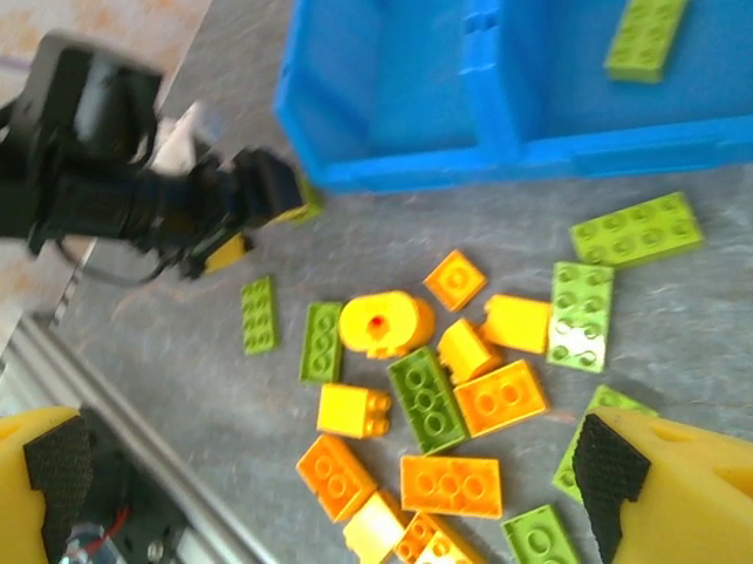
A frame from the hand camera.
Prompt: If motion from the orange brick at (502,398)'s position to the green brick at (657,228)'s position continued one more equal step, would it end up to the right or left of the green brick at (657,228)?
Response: right

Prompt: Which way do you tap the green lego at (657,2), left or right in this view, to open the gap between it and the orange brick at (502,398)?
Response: right

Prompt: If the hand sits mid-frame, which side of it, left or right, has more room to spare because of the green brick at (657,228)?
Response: left

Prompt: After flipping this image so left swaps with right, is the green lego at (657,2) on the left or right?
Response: left

